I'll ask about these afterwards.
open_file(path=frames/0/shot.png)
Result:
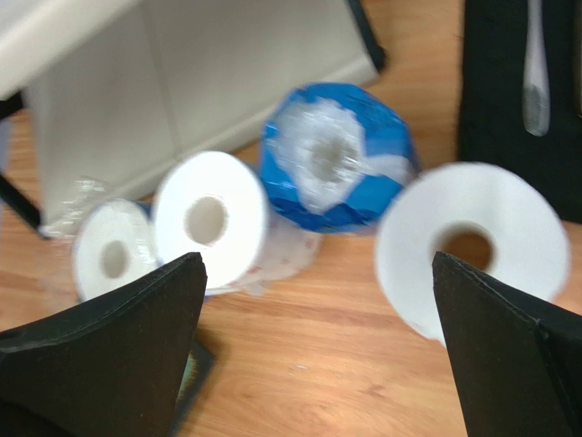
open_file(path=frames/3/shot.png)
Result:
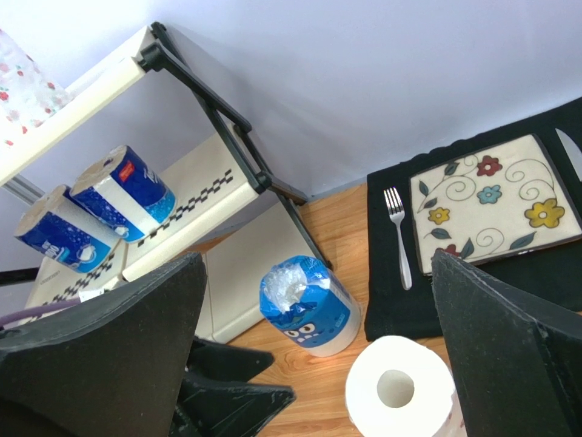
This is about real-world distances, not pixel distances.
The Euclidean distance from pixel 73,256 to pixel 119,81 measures 32.0 cm.
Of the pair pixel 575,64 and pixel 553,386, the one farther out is pixel 575,64.
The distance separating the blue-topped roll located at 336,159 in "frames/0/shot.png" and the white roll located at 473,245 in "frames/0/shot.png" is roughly 10.3 cm.
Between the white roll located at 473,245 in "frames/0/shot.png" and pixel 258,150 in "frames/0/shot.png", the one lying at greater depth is pixel 258,150 in "frames/0/shot.png".
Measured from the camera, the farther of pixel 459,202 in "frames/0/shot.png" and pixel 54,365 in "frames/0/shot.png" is pixel 459,202 in "frames/0/shot.png".
